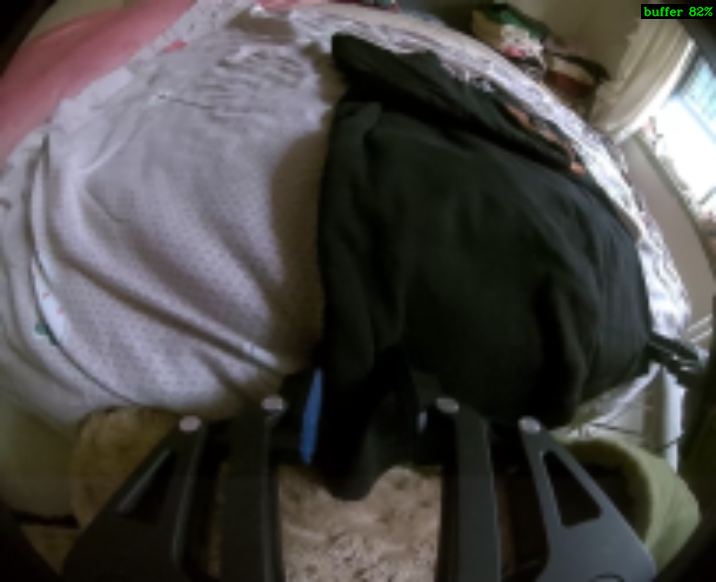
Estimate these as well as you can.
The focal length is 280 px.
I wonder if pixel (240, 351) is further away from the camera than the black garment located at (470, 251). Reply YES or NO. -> NO.
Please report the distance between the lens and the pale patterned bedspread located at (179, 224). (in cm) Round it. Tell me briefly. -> It's about 10 cm away.
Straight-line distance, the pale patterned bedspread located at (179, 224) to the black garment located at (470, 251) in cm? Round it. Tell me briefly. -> Roughly 15 cm in a straight line.
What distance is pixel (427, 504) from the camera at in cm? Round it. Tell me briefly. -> It's roughly 11 cm from the lens.
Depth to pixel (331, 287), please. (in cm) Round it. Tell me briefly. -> That's 11 cm.
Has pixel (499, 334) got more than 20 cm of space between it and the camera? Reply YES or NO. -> NO.
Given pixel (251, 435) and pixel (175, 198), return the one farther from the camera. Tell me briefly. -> Pixel (175, 198) is farther.
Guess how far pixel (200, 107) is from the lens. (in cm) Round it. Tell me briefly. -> Around 16 cm.
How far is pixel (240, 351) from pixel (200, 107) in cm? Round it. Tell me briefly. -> Looks like 20 cm.
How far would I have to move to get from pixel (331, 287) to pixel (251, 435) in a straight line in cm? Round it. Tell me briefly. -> Best guess: 6 cm.
